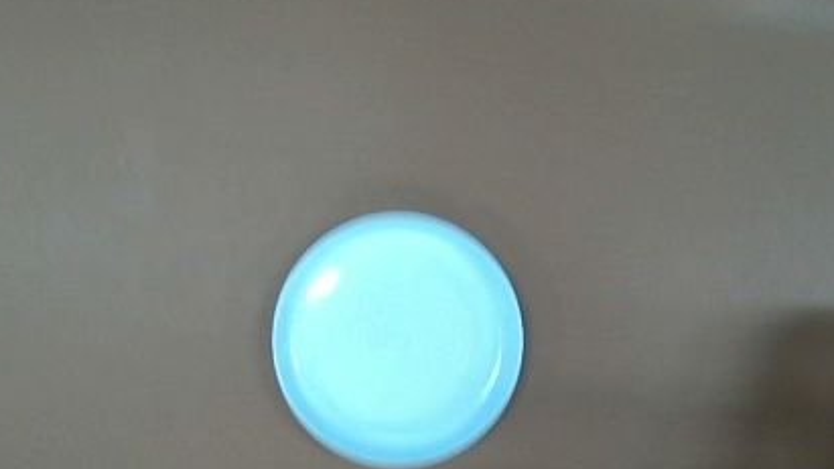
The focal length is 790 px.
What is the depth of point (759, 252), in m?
0.606
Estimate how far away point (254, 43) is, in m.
0.589
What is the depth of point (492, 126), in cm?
59.6
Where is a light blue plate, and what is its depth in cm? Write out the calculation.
Position in the image: (398, 342)
Opposite edges: (398, 212), (398, 467)
Size in the image = 467 - 212 = 255 px
True size: about 19.1 cm
Distance from the camera = focal length * true size / size in the image = 790 * 19.1 / 255 = 59.2 cm
